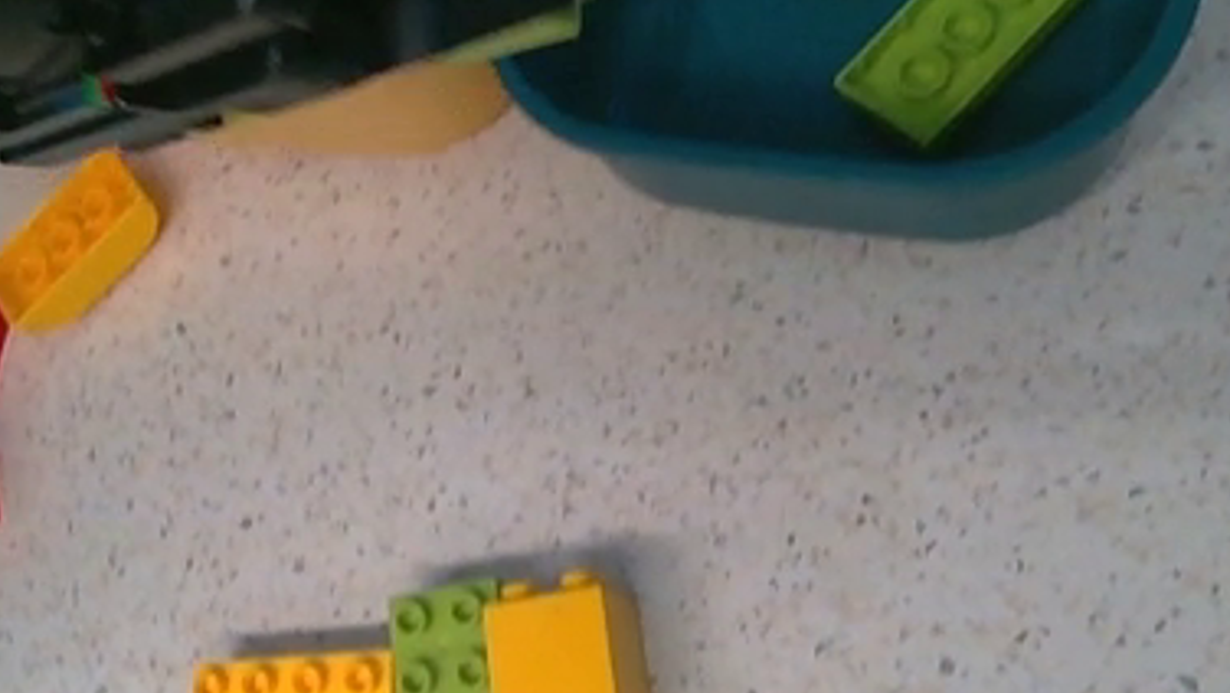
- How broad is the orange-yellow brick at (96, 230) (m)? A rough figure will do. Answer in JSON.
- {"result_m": 0.04}
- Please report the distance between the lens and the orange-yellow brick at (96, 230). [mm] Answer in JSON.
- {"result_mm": 428}
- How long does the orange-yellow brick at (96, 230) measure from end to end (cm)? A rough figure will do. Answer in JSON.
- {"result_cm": 6}
